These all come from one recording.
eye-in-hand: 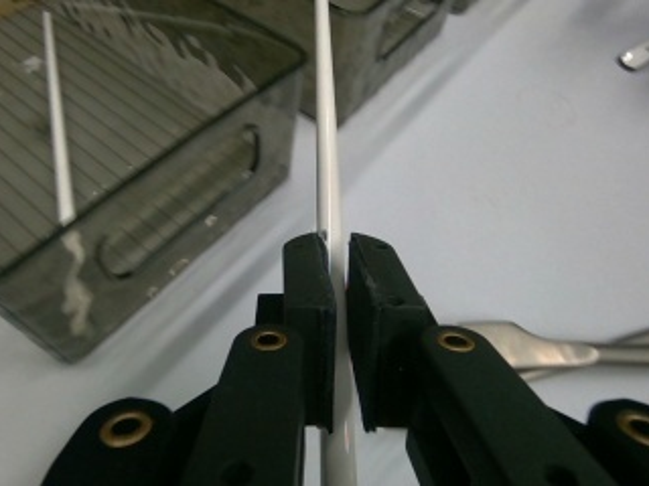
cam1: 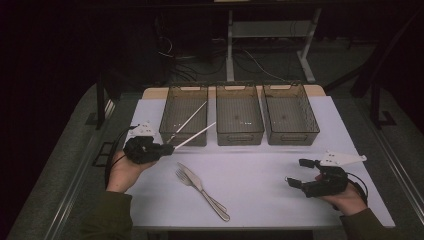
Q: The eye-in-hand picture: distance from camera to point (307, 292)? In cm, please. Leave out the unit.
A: 8.2
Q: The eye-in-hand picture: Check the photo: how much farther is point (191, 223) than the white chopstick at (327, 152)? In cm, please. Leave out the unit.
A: 5.5
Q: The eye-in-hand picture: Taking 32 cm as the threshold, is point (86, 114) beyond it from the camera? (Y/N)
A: N
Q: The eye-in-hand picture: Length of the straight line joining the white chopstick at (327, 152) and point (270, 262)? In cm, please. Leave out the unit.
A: 9.9
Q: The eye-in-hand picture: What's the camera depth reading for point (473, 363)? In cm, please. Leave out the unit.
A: 6.7
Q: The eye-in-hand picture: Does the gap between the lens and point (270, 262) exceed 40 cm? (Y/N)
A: N
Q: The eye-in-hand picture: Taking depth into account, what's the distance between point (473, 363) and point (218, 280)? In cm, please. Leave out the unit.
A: 16.5
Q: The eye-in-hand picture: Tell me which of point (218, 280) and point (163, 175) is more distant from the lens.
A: point (218, 280)
